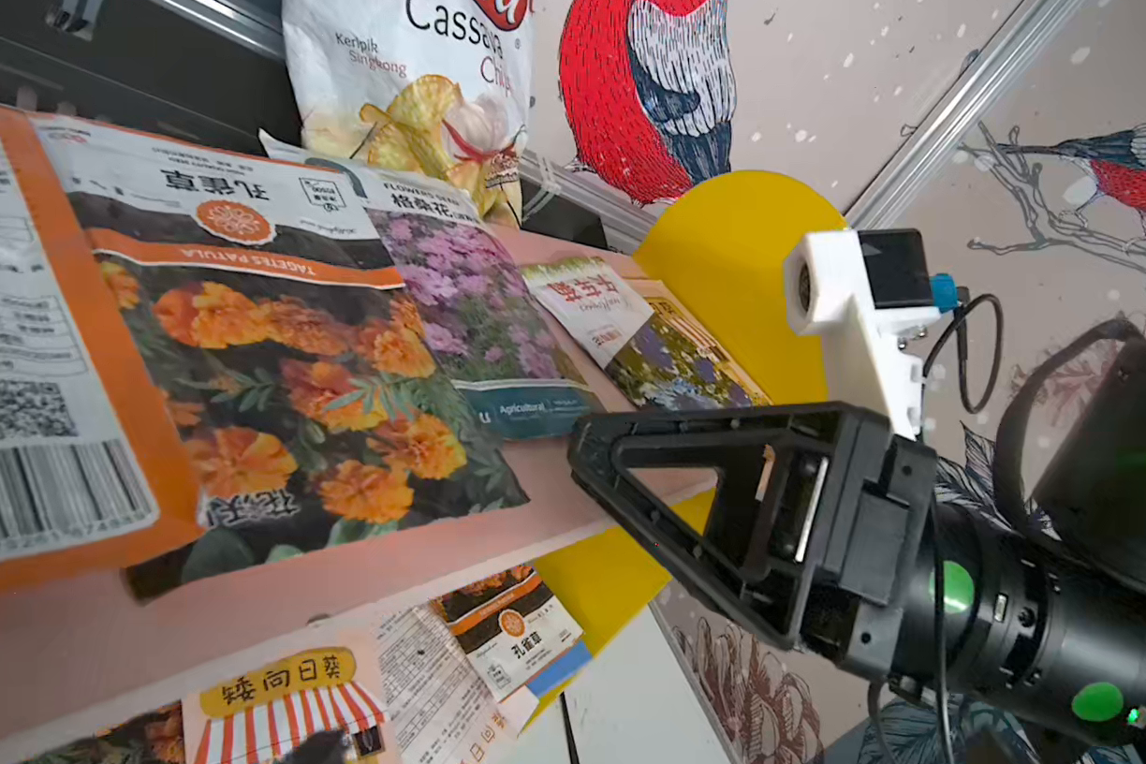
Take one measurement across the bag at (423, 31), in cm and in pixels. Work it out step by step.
True span ≈ 14.9 cm
Opposite edges: (283, 24), (531, 38)
Apparent span = sqrt((531 - 283)^2 + (38 - 24)^2) = 248 px
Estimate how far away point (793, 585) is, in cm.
16.9
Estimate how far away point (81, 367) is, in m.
0.155
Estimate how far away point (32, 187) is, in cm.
18.1
